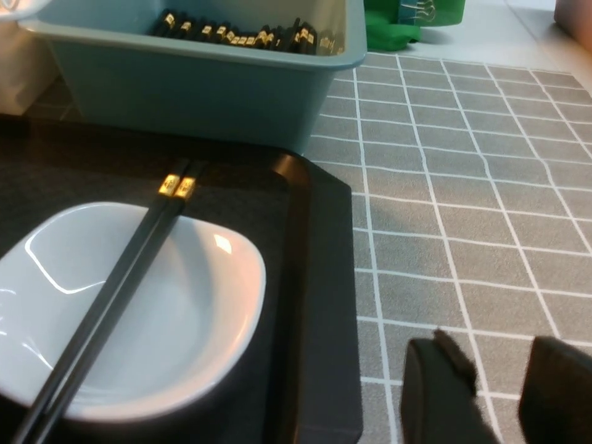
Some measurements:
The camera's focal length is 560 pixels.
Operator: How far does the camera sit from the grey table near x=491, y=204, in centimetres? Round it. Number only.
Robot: 40
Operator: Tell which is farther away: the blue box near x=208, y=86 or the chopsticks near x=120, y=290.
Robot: blue box
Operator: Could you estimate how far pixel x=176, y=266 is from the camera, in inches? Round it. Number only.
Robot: 12
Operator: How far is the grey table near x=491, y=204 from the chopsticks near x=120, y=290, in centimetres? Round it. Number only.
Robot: 26
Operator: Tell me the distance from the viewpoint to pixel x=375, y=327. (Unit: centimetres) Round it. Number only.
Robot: 30
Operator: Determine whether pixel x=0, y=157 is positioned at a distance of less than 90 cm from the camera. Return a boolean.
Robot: true
